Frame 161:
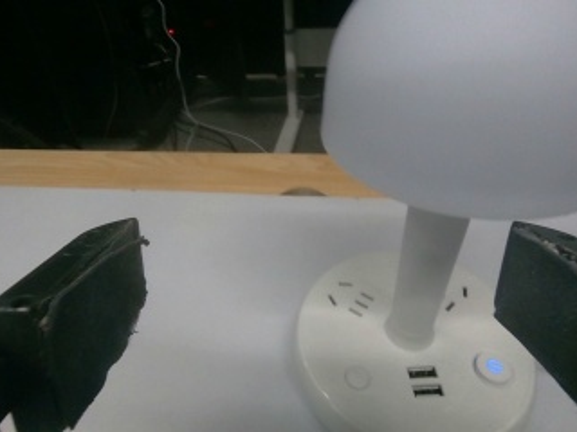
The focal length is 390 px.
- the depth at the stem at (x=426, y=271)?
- 0.161 metres
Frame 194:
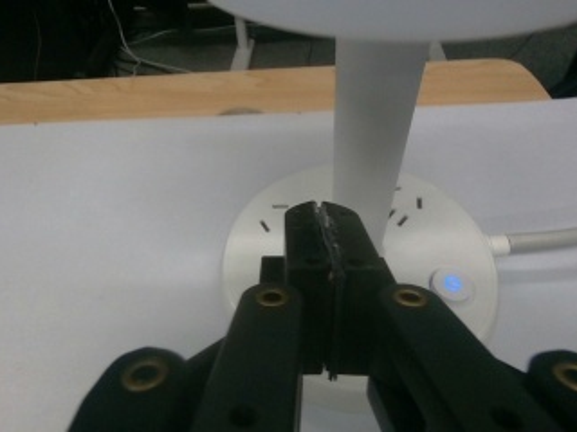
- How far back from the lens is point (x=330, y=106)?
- 0.330 metres
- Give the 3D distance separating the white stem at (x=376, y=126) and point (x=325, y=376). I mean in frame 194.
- 0.082 metres
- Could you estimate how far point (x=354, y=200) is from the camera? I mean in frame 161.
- 0.333 metres
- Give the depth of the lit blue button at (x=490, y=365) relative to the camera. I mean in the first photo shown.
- 0.187 metres
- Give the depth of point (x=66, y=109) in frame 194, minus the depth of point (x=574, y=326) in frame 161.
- 0.273 metres
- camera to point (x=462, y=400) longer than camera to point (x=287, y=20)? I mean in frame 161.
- no
